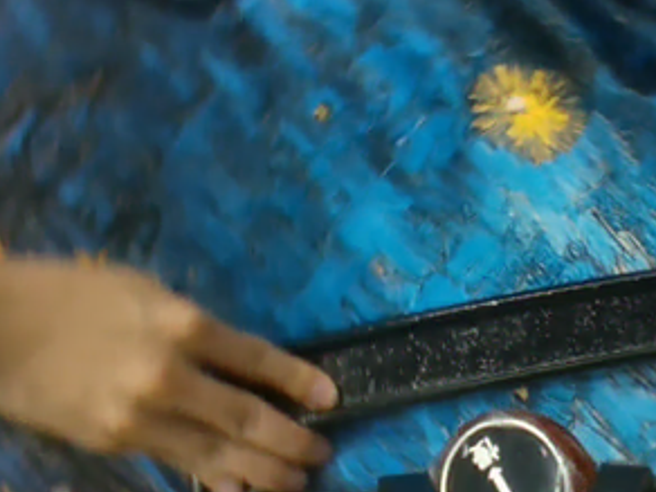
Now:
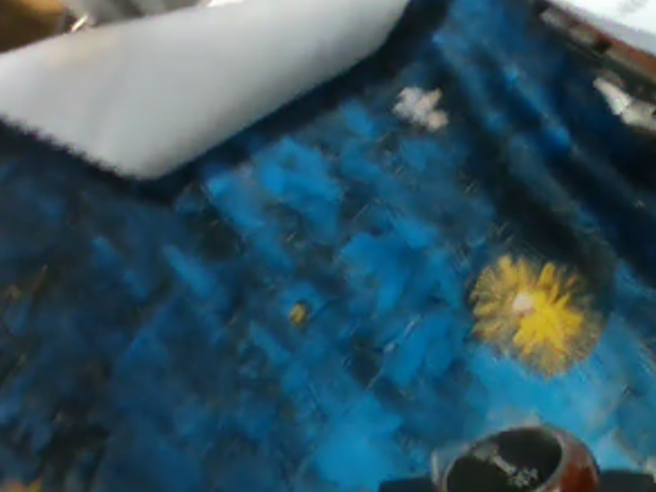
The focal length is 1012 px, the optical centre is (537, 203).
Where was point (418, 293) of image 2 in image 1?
[425, 95]
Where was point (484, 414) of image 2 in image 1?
[482, 197]
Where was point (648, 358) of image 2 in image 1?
[623, 148]
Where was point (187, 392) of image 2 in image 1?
[228, 177]
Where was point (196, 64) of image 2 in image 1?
out of view
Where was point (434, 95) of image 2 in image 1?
out of view
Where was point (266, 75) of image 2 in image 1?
out of view
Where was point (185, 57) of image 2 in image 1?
out of view
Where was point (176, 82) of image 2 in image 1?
out of view
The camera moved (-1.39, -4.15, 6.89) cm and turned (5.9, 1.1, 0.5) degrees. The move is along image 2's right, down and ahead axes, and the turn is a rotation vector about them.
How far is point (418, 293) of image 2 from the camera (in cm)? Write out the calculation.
Match in image 1: (425, 95)
Lens distortion: small
Corrected for the turn = (425, 95) rotated by (-5.9, -1.1, -0.5) degrees = (405, 201)
Disparity in y = 201 - 293 = -92 px
Pixels from centre = 201 - 203 = -2 px
Depth = (focal length * move down - pixels from centre * move ahead) / disparity = (1012 * (-4.15) - (-2) * 6.89) / (-92) = (-4199.8 - (-13.78)) / (-92) = -4186.02 / (-92) = 45.5 cm
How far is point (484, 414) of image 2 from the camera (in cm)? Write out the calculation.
Match in image 1: (482, 197)
Lens distortion: small
Corrected for the turn = (482, 197) rotated by (-5.9, -1.1, -0.5) degrees = (463, 302)
Disparity in y = 302 - 414 = -112 px
Pixels from centre = 302 - 203 = 99 px
Depth = (focal length * move down - pixels from centre * move ahead) / disparity = (1012 * (-4.15) - 99 * 6.89) / (-112) = (-4199.8 - 682.11) / (-112) = -4881.91 / (-112) = 43.6 cm
